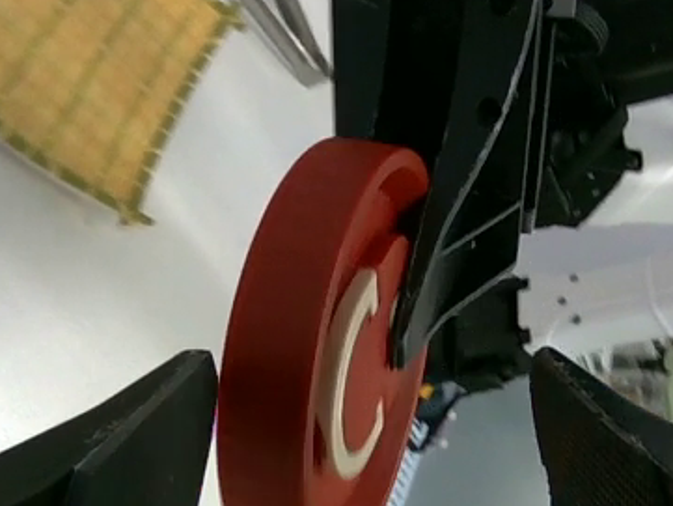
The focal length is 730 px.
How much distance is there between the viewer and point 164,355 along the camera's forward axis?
1.521ft

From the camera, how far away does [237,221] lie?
1.799 feet

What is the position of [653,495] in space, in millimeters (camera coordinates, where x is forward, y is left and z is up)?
(81, -36, -28)

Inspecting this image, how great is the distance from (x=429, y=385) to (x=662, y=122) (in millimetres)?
357

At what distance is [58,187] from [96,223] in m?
0.031

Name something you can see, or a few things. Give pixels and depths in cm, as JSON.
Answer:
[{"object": "red lid", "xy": [317, 365], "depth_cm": 14.9}]

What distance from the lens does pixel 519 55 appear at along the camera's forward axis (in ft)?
0.724

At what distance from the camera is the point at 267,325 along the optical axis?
151 millimetres

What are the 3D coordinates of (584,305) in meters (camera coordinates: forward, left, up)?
(0.554, -0.191, -0.040)

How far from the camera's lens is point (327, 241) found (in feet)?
0.506

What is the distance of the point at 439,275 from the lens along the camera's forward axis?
0.227 metres

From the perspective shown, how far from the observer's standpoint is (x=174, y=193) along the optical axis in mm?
499

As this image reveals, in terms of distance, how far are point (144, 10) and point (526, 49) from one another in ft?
1.147

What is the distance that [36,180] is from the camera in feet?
1.350

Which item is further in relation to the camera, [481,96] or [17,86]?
[17,86]

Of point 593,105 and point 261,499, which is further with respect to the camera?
point 593,105

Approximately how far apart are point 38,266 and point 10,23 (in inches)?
5.38

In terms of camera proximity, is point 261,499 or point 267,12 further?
point 267,12
